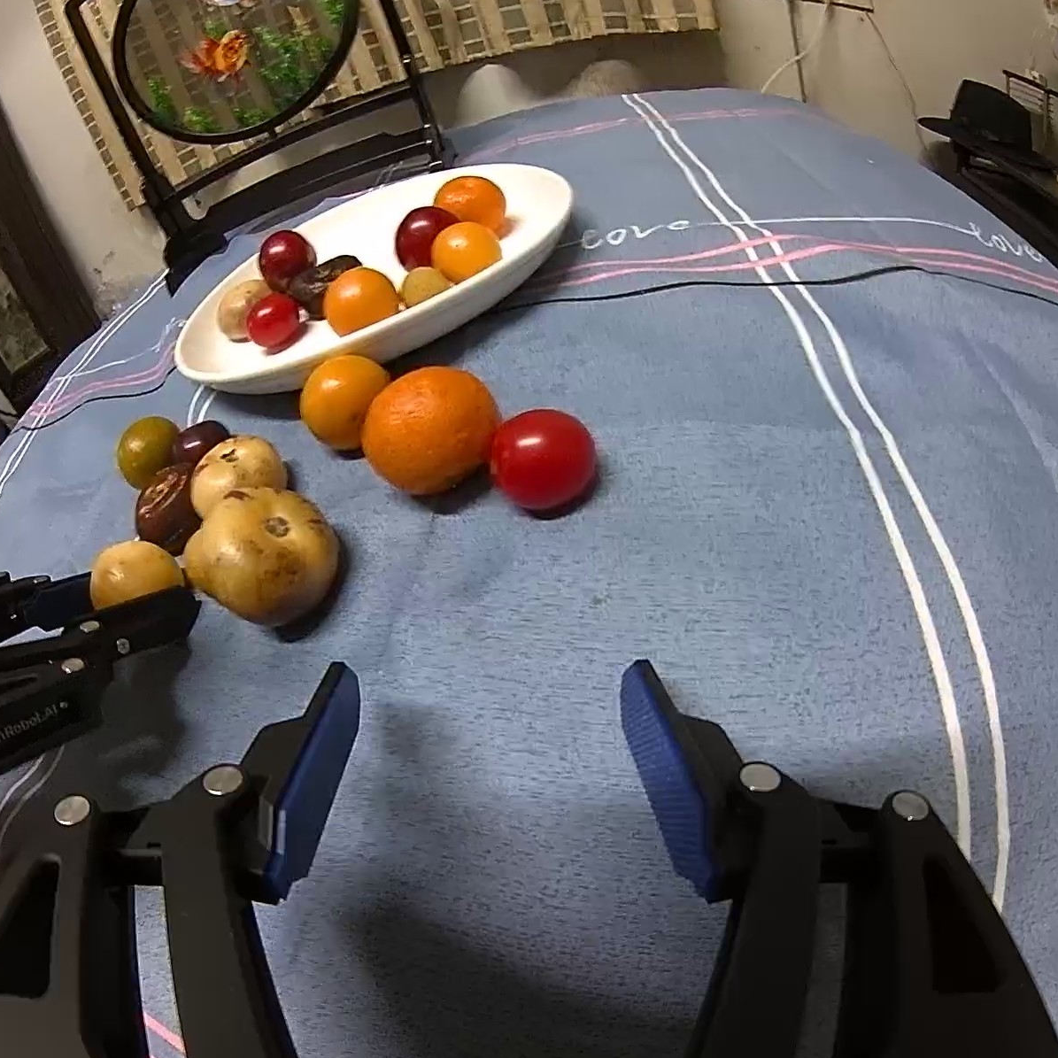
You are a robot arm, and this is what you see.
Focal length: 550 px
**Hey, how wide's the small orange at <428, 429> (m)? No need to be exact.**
Approximately 0.04 m.

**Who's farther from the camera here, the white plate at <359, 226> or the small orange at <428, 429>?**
The white plate.

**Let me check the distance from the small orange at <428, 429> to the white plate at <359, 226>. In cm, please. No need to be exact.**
Approximately 30 cm.

